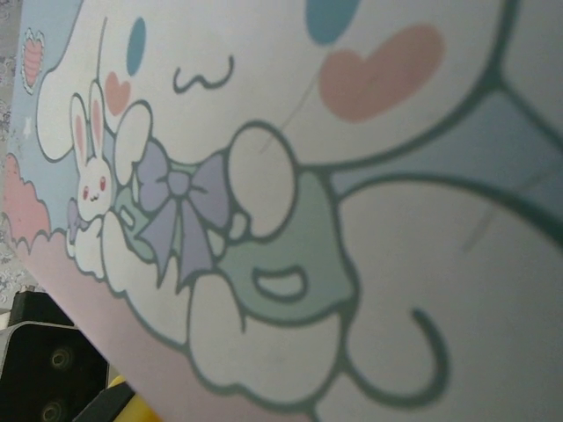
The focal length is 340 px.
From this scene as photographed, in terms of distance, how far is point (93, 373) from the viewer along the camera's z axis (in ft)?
0.456

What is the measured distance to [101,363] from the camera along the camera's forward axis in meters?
0.143

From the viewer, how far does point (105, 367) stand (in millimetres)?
143
